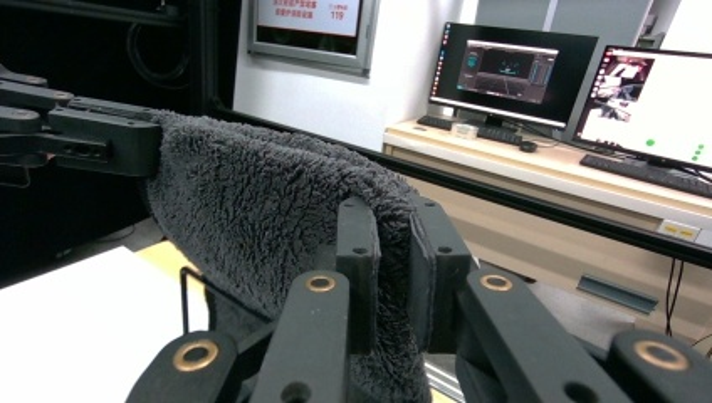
Estimate depth: the spot at (x=618, y=24). [feet] -> about 4.8 feet
For this photo, is the towel seen at (x=259, y=202) or the spot at (x=625, y=153) closer to the camera? -> the towel seen at (x=259, y=202)
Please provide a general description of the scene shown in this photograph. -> A dark grey fabric item is held up by a black gripper in the foreground, with another dark mechanical arm holding it at the left. Behind it, a desk along the wall supports computer monitors and keyboards. A framed sign is mounted on the white wall, and a white surface is visible at the lower left.
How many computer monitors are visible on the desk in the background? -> There are two computer monitors visible.
How far is the spot at (x=383, y=36) located from the towel seen at (x=259, y=202), in feet? -> about 4.4 feet
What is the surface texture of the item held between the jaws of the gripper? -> Fluffy, with a soft pile
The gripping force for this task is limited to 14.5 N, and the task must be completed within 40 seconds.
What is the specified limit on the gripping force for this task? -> 14.5 N
I'd like the distance from the camera to the spot at (x=383, y=36). [feet] -> about 4.4 feet
